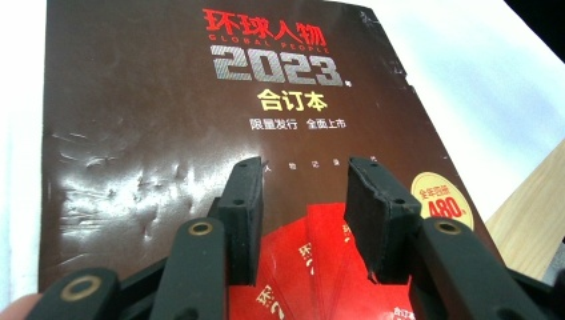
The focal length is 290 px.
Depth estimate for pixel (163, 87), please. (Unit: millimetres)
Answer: 126 millimeters.
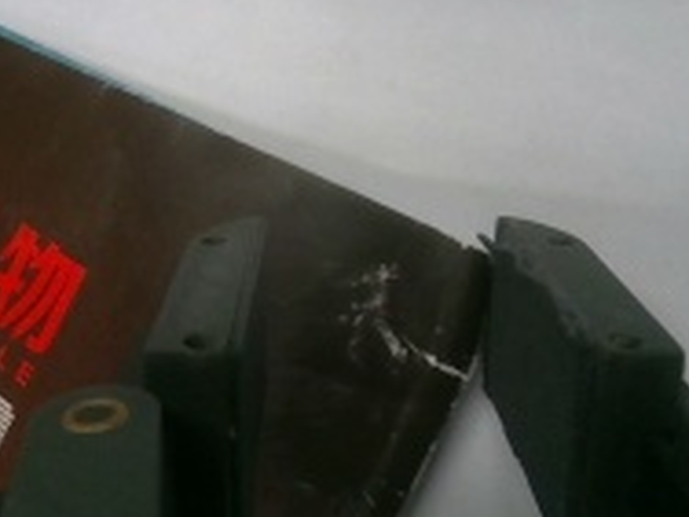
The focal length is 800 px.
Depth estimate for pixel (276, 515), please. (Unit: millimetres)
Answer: 115 millimeters.
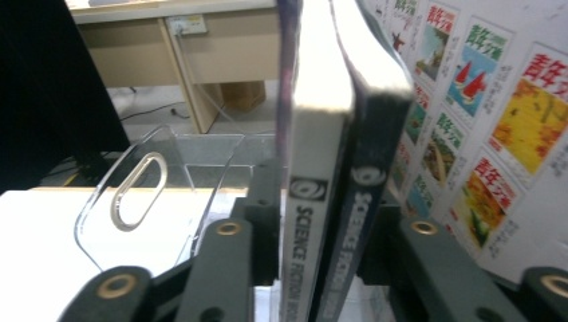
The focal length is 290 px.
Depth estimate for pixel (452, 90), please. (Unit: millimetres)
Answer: 118 millimeters.
